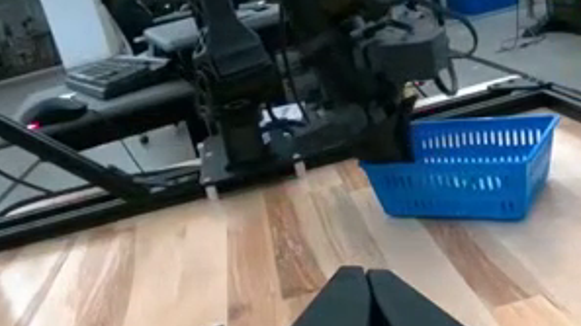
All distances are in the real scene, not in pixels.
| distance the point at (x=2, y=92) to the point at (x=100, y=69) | 347.4 cm |
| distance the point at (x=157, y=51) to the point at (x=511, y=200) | 97.3 cm |
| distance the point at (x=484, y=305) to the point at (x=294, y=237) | 21.5 cm |
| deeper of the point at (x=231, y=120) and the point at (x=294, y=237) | the point at (x=231, y=120) |
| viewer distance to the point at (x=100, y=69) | 142.6 cm |
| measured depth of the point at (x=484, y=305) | 41.2 cm |
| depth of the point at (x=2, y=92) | 450.0 cm |
